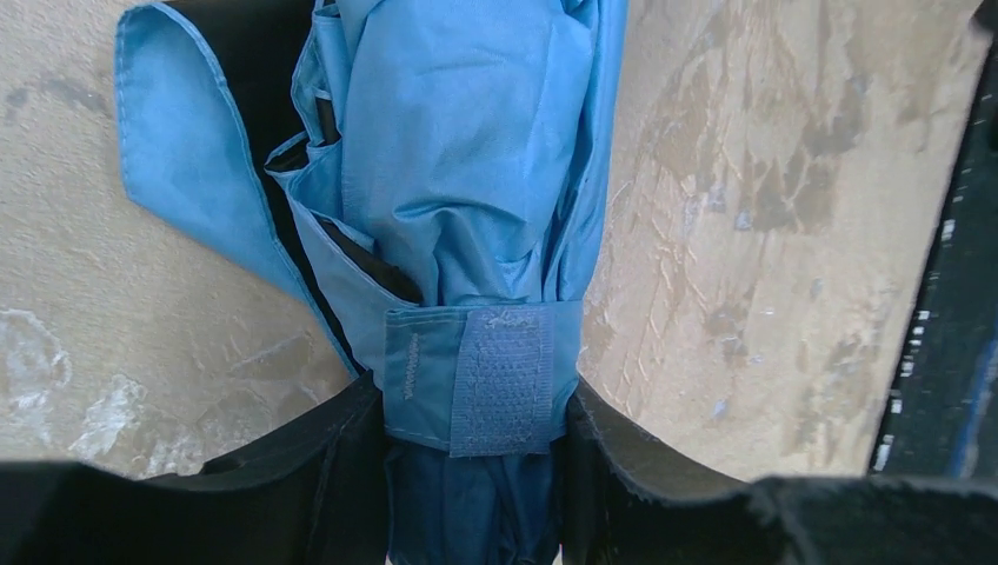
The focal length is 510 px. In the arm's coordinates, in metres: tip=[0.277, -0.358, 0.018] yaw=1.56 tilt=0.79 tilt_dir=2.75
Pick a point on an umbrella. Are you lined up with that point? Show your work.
Umbrella: pixel (379, 161)
Where the gripper would land if lowered vertically: (466, 358)
Error right in the image ≈ -0.033 m
Error up in the image ≈ 0.054 m
Image right, in the arm's axes = (cos(yaw), sin(yaw)) = (cos(1.56), sin(1.56)) = (0.011, 1.000)
Image up, in the arm's axes = (-sin(yaw), cos(yaw)) = (-1.000, 0.011)
Move = error right × image right + error up × image up = -0.033 × (0.011, 1.000) + 0.054 × (-1.000, 0.011) = (-0.054, -0.032) m
New position = tip + move = (0.277, -0.358) + (-0.054, -0.032) = (0.223, -0.390) m
Distance to move = √((-0.054)² + (-0.032)²) = 0.063 m
Lined up (within 0.02 m)? 0.063 ≥ 0.02, so no
